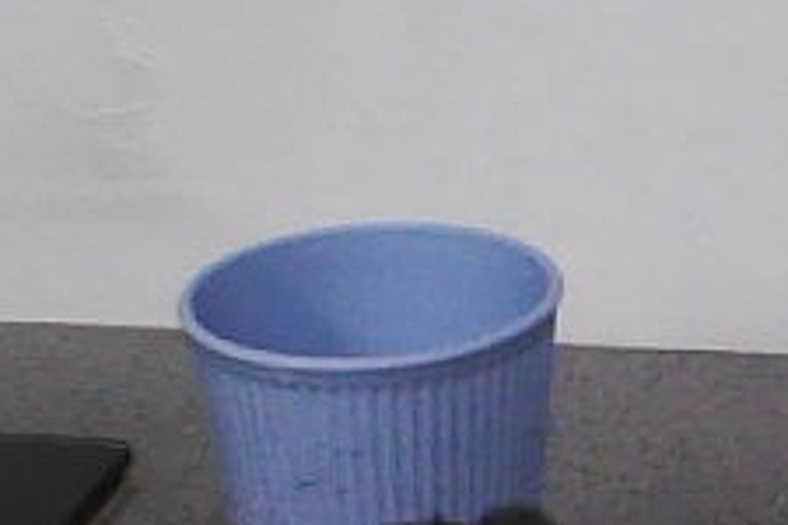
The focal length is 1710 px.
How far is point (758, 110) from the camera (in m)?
0.558
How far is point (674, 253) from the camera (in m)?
0.581
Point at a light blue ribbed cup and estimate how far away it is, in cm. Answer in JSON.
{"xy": [358, 316], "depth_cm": 40.3}
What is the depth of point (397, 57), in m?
0.577
